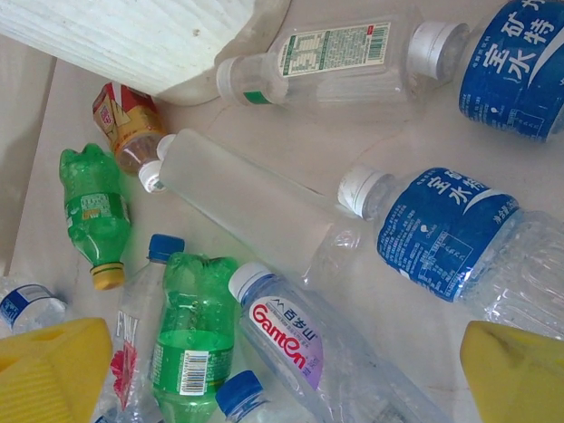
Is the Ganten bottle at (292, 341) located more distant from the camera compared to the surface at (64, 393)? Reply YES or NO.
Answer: YES.
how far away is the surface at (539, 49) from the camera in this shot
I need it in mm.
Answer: Around 159 millimeters.
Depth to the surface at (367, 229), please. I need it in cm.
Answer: Its depth is about 25.4 centimeters.
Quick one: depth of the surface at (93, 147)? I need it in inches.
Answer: About 15.6 inches.
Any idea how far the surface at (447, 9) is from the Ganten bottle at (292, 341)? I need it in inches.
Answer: Close to 9.8 inches.
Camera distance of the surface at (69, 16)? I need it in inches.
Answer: Looks like 9.0 inches.
